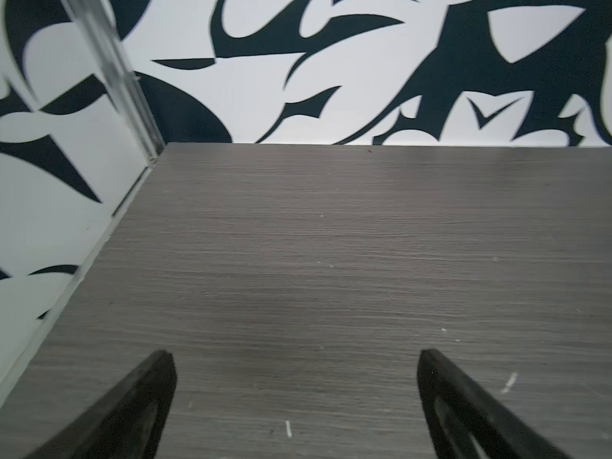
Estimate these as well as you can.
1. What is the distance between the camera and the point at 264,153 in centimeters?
42.9
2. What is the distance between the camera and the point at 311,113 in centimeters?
44.7
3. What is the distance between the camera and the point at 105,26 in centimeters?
34.9
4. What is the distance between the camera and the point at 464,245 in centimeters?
31.5
